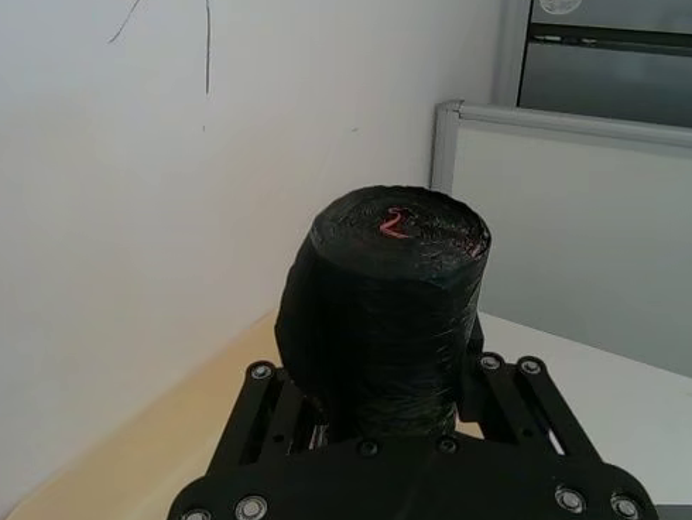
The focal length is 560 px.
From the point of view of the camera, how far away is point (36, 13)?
1.016 feet

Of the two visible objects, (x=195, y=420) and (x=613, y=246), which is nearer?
(x=195, y=420)

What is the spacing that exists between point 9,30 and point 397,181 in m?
0.51

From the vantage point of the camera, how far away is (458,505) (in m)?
0.10

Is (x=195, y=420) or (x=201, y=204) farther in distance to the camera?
(x=195, y=420)

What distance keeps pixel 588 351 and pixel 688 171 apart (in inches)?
10.25

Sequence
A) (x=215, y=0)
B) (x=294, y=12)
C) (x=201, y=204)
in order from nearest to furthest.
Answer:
1. (x=215, y=0)
2. (x=201, y=204)
3. (x=294, y=12)

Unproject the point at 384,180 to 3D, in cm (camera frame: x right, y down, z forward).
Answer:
(5.1, -10.2, 71.6)

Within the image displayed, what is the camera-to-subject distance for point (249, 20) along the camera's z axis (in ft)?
1.45

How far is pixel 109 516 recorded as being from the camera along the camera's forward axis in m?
0.40

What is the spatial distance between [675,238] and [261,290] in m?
0.54

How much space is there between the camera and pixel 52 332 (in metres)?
0.37

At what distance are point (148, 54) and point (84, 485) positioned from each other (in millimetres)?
300

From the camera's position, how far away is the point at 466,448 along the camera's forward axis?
11.1 cm

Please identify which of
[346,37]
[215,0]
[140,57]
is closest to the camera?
[140,57]

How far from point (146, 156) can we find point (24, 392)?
0.557 feet

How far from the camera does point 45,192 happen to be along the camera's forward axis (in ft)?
1.11

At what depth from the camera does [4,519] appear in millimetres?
366

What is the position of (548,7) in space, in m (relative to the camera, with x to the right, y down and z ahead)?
(0.334, -0.415, 0.895)

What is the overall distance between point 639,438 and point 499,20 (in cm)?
71.5

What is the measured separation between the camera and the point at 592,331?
80.1cm

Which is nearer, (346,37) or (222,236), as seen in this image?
(222,236)

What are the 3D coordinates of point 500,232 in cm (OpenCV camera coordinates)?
(22.9, -4.1, 81.3)
